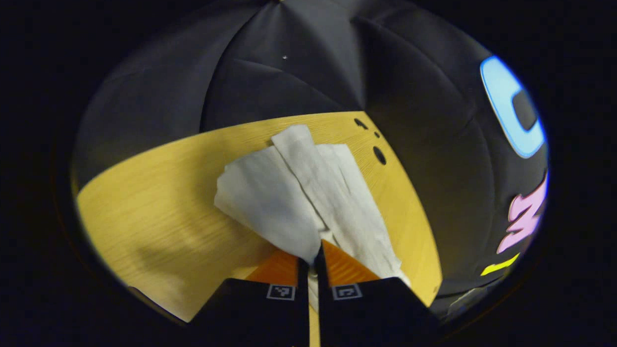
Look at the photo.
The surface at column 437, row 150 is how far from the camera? approx. 33.3 centimeters
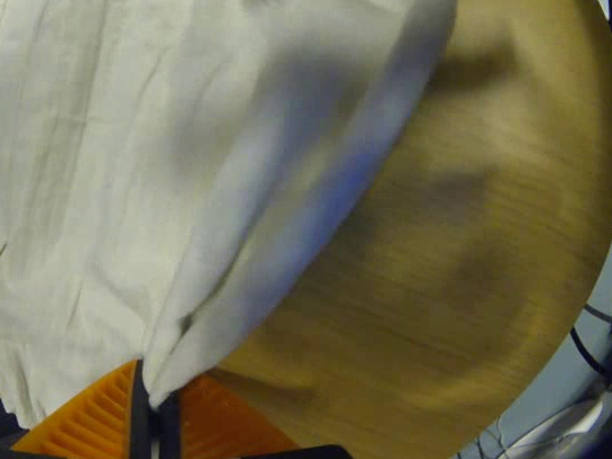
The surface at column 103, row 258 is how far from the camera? approx. 14.2 centimeters
